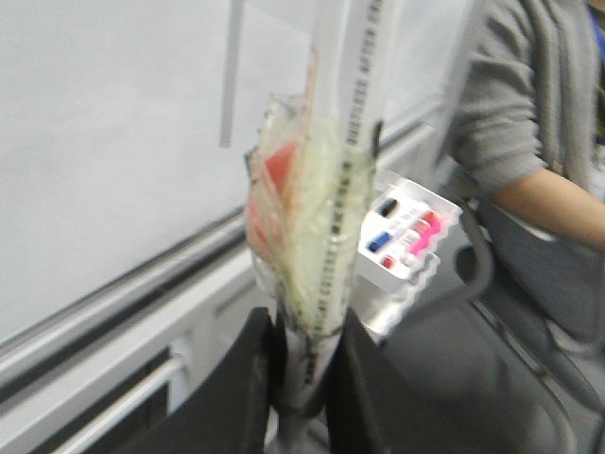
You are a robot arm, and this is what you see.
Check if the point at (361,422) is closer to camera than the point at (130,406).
yes

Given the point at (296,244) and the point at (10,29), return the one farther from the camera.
point at (10,29)

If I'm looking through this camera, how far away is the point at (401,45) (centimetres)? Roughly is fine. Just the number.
41

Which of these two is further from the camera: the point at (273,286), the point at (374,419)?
point at (273,286)

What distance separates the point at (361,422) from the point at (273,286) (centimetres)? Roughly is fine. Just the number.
4

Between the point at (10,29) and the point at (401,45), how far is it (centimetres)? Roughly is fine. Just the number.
34

